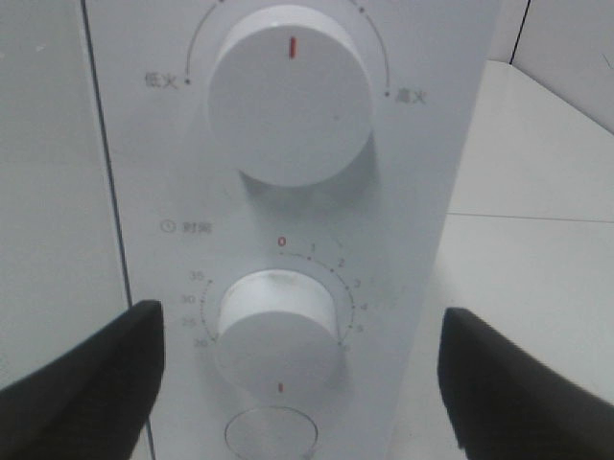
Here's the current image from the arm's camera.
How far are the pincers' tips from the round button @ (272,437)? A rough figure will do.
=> 3 inches
